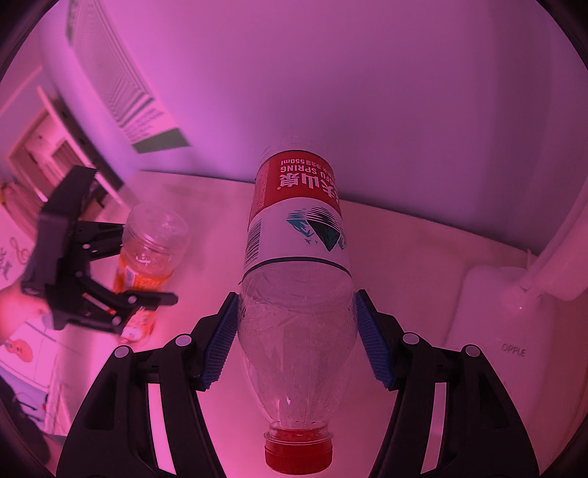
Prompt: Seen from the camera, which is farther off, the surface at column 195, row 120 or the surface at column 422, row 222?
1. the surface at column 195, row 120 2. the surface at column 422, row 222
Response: 1

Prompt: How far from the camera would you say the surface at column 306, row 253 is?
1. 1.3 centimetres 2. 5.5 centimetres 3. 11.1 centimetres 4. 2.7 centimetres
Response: 3

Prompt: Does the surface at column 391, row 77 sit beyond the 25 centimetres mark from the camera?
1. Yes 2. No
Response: 2

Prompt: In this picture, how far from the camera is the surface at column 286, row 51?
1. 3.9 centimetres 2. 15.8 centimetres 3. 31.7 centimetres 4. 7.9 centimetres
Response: 2

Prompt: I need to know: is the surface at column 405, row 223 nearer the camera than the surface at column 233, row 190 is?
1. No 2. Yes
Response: 2

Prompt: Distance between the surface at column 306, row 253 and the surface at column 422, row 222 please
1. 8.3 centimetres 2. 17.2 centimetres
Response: 2

